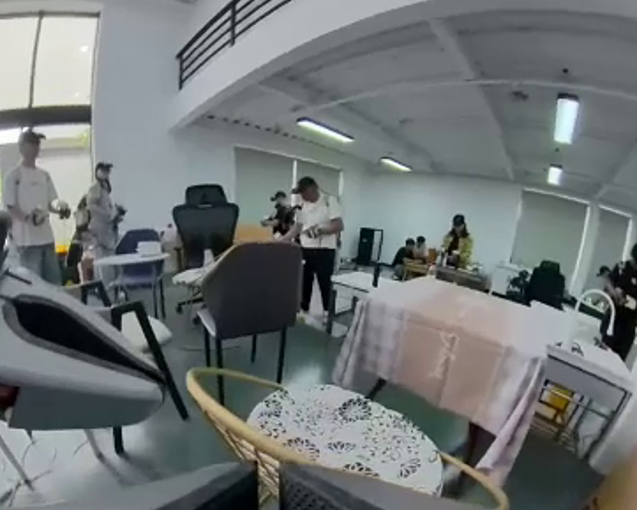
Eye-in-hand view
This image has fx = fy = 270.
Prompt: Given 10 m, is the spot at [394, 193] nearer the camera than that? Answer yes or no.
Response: Yes

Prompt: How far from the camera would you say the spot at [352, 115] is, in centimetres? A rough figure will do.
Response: 404 cm

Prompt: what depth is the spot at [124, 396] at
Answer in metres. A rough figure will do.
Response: 0.08 m

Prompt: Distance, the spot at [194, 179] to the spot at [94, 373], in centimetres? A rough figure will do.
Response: 464 cm

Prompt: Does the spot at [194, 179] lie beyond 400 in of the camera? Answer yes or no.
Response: No

